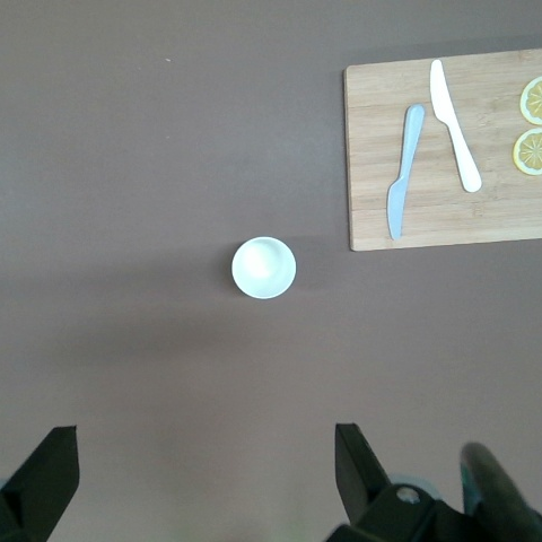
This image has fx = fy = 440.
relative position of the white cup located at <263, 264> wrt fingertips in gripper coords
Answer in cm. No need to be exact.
To get to the white cup located at <263, 264>: 5 cm to the right, 2 cm up and 41 cm forward.
